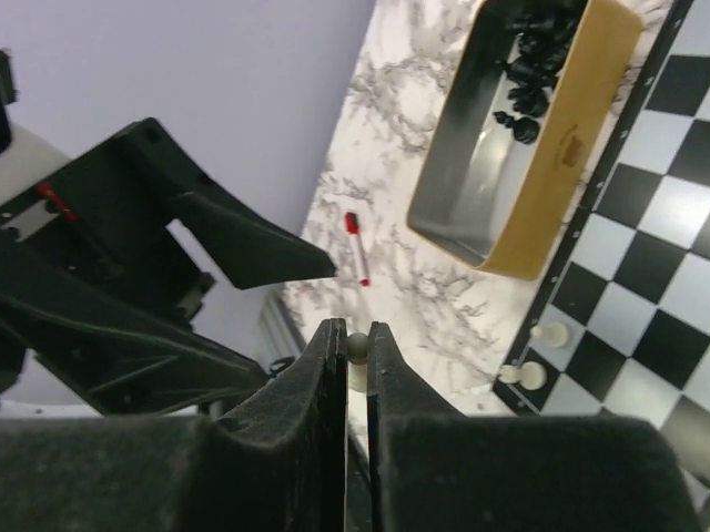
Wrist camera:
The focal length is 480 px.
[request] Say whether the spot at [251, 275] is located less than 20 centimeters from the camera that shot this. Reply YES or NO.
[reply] NO
